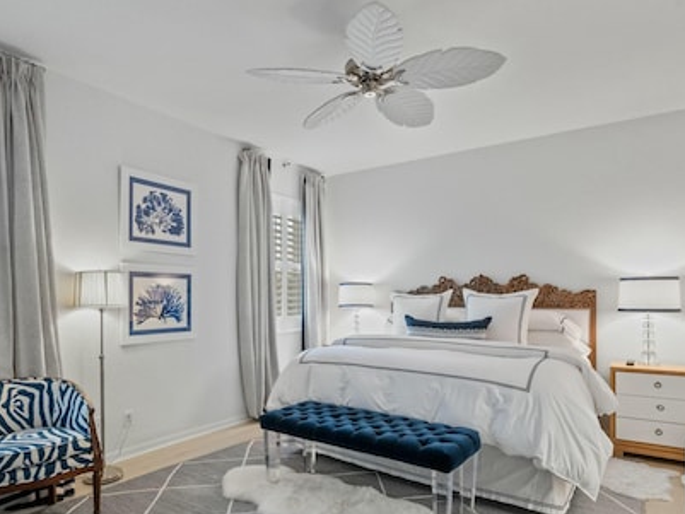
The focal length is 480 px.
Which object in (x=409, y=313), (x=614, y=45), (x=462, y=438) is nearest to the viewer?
(x=462, y=438)

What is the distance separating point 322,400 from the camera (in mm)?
3332

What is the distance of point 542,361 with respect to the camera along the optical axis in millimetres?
3048

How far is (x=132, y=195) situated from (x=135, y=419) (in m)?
1.76

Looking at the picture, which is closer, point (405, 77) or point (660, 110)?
point (405, 77)

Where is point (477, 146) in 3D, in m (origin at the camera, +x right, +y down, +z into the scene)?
(1.34, -1.10, 5.14)

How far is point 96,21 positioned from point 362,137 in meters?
2.58

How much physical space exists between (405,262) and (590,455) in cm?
314

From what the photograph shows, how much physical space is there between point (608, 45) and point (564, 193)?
1853 millimetres

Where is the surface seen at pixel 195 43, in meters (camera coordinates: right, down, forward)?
(-0.89, -1.26, 2.86)

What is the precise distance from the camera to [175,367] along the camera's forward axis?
390 cm

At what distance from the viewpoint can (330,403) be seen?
327 centimetres

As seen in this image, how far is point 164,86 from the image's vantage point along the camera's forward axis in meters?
3.43

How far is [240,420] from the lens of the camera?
4.52m

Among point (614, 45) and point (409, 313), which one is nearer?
point (614, 45)

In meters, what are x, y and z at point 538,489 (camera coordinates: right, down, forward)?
(1.09, 1.31, 2.72)

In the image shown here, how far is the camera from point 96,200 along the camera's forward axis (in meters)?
3.40

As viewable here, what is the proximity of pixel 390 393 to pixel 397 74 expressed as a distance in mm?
1907

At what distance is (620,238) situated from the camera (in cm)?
454

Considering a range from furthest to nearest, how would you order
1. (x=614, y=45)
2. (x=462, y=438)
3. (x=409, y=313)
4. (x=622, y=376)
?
(x=409, y=313) → (x=622, y=376) → (x=614, y=45) → (x=462, y=438)

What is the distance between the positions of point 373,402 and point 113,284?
1933mm

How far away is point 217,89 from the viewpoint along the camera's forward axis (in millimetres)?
3511

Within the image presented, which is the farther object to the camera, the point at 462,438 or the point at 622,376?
the point at 622,376
